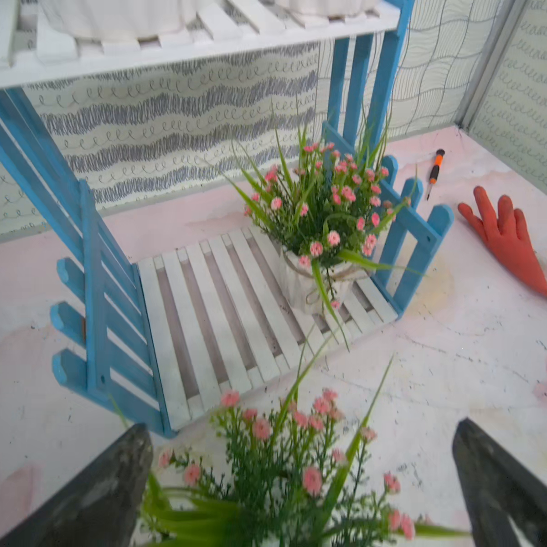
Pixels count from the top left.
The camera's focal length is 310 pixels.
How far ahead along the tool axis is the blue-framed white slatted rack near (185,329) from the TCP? 0.22 m.
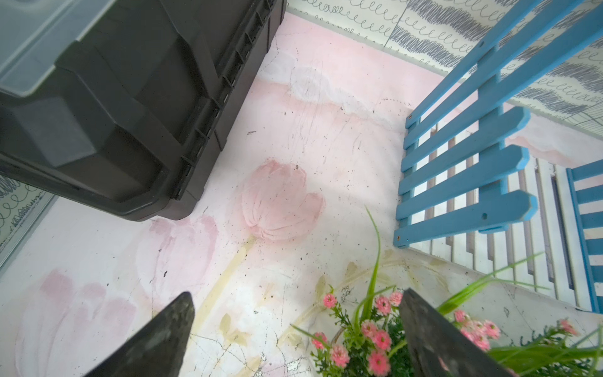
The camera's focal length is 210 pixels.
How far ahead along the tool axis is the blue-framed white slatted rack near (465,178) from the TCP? 0.11 m.
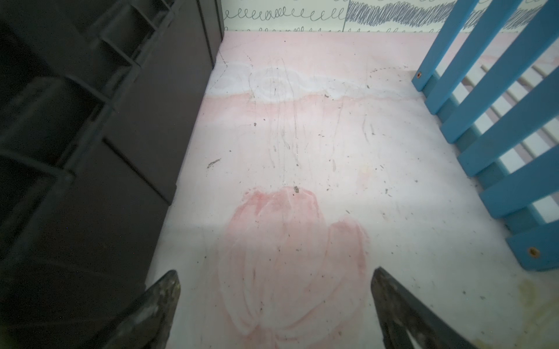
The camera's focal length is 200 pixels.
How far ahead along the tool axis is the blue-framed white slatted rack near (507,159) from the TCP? 0.08 m.
